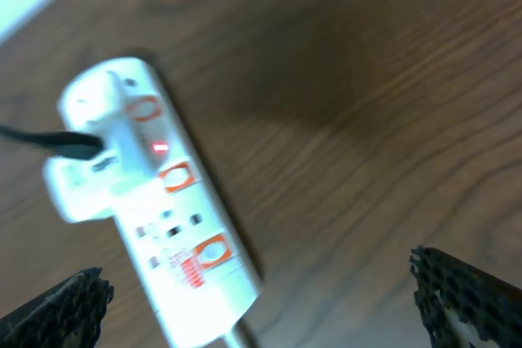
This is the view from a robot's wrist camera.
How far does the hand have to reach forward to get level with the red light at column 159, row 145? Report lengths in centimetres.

12.9 centimetres

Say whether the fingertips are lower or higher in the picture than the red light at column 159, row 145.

lower

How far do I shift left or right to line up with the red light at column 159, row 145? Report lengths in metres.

left 0.061 metres

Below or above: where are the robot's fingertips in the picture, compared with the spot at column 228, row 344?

above

